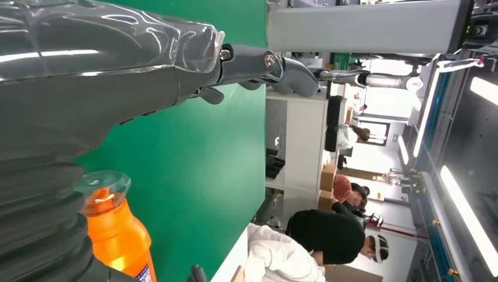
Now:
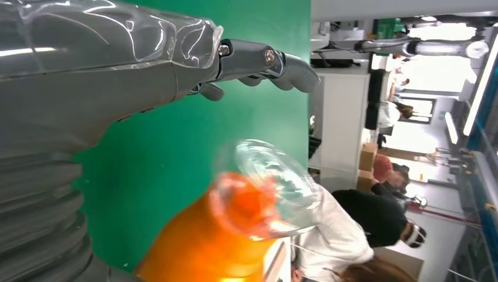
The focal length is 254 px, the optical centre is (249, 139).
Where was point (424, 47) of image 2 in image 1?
[373, 79]
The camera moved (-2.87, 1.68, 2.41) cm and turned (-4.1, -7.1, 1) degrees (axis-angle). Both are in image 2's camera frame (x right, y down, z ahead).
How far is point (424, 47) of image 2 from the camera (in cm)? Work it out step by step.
Match in image 1: (373, 79)
Lens distortion: small
With the camera's turn undone = (373, 79) rotated by (4.1, 7.1, -1) degrees = (417, 52)
Disparity in x = 417 - 424 = -7 px, too small to triangulate
Depth ≈ 125.9 cm
